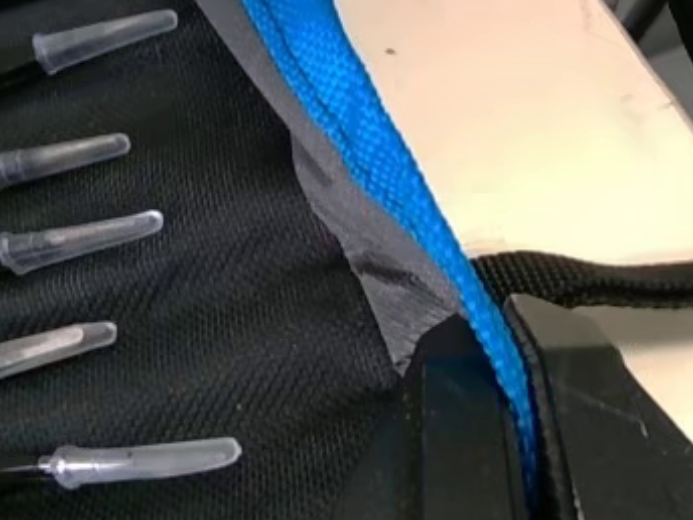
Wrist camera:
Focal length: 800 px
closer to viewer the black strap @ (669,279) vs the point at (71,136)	black strap @ (669,279)
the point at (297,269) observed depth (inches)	4.8
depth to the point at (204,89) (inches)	5.6
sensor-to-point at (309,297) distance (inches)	4.7
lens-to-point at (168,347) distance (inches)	4.8
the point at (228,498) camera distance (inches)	4.3
